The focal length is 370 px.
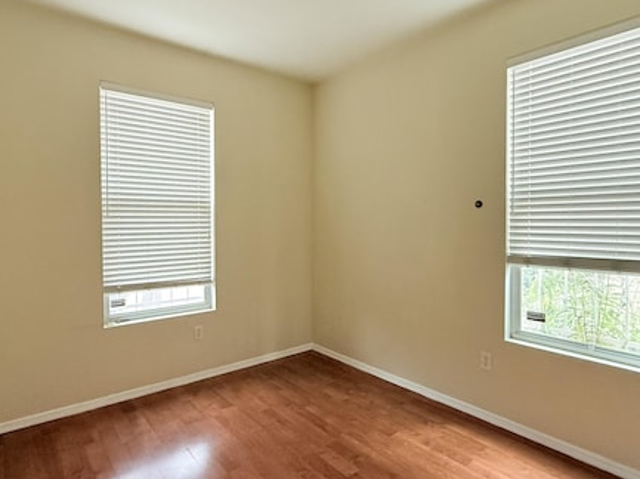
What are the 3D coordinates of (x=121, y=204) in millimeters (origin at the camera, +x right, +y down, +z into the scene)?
(-1517, -269, 2756)

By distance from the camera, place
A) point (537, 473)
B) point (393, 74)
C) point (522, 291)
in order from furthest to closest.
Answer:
point (393, 74) → point (522, 291) → point (537, 473)

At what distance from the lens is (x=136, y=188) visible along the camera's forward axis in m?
2.83

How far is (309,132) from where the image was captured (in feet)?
12.9

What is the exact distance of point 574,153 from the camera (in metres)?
2.24

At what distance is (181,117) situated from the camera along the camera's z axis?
3034 mm

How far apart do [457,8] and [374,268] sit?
2.05 metres

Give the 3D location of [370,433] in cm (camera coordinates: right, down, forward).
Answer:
(31, 125, 246)

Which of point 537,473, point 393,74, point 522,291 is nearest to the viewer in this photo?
point 537,473

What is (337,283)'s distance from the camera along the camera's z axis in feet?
12.3

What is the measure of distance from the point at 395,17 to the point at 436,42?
0.40 metres

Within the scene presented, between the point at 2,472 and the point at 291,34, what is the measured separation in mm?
3345

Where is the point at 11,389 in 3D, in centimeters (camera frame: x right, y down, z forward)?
(-200, 97, 231)

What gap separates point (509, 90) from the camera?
2.50 metres

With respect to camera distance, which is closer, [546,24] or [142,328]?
[546,24]

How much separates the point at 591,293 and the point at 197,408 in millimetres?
2671

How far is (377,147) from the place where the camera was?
10.9 ft

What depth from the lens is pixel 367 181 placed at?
344cm

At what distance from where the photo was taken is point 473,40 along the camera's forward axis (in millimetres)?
2641

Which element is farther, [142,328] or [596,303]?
[142,328]

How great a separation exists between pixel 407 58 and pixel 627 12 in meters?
1.39

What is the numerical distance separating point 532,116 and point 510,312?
49.7 inches

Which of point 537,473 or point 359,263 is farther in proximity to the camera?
point 359,263
